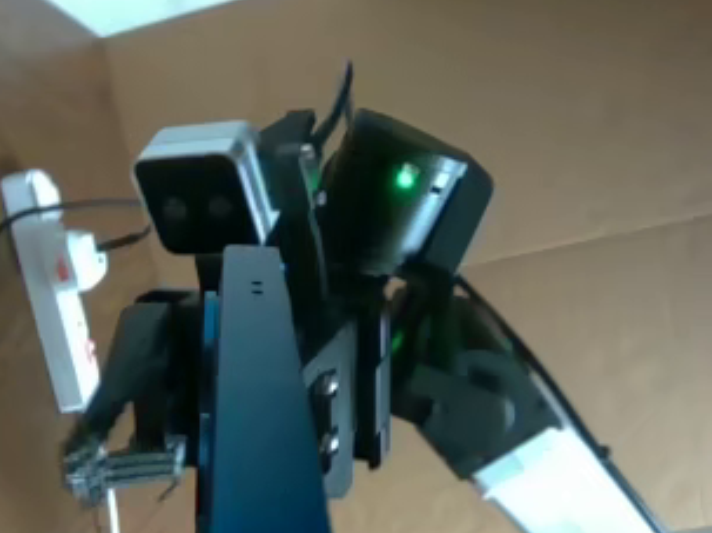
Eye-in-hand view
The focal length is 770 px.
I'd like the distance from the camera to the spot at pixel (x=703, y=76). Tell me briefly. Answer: Looks like 39.0in.
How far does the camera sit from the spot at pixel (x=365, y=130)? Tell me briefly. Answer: Roughly 12.8in.
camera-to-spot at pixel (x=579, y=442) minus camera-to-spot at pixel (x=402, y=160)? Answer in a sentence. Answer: The spot at pixel (x=579, y=442) sits 2.2in further back.
